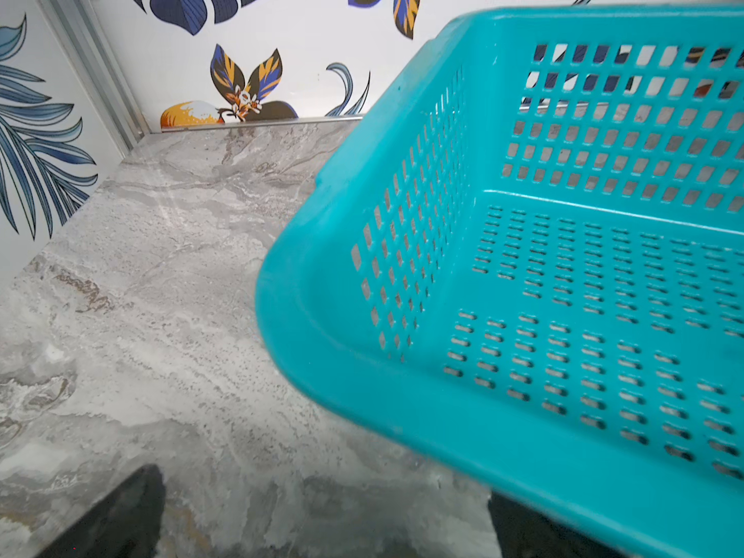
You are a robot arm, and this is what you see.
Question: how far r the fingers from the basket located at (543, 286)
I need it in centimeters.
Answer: 17.5 cm.

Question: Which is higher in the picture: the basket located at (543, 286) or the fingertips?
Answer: The basket located at (543, 286).

